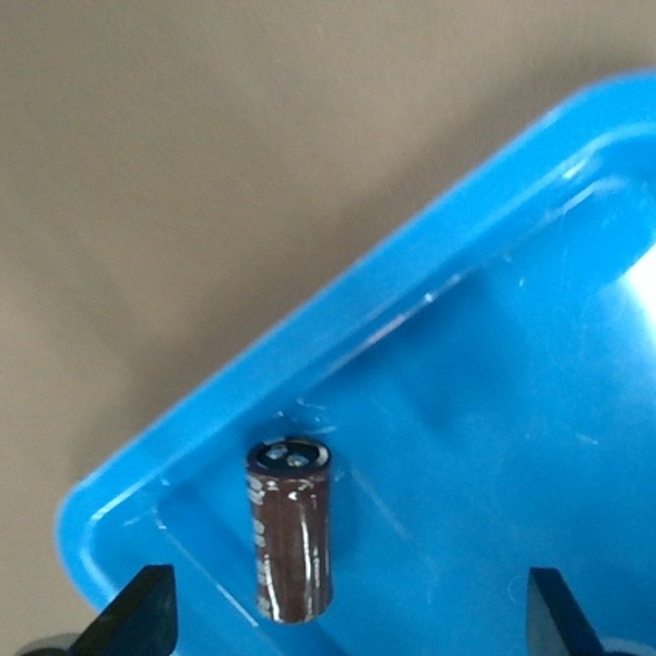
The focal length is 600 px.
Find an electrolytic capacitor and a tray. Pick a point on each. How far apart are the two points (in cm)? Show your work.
Electrolytic capacitor: pixel (292, 532), depth ≈ 20.3 cm
Tray: pixel (430, 261), depth ≈ 15.6 cm
Gap in the image plane ≈ 9.4 cm
Depth gap = 20.3 - 15.6 = 4.7 cm
Straight-line distance = √(gap in the image plane² + depth gap²) = √(9.4² + 4.7²) = 10.5 cm
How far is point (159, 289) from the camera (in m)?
0.209
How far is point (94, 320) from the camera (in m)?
0.217
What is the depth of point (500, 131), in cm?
17.4
